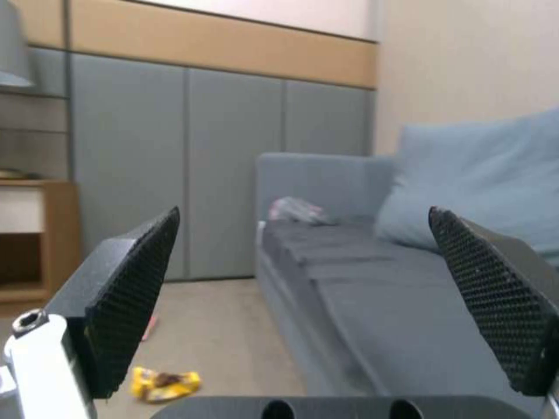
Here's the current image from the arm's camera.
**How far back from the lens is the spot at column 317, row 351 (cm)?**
Approximately 71.8 cm

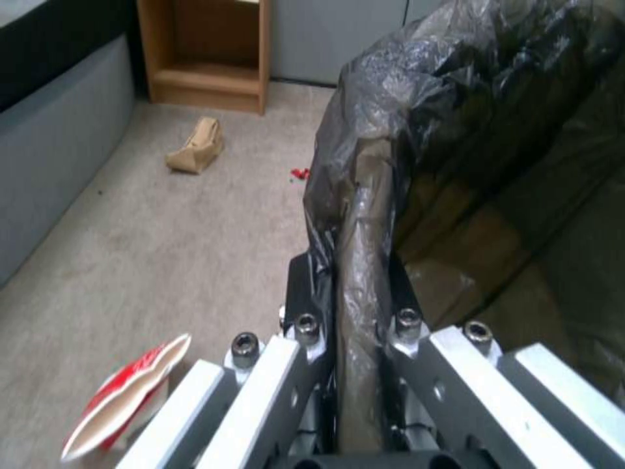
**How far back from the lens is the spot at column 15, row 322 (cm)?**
Approximately 53.5 cm

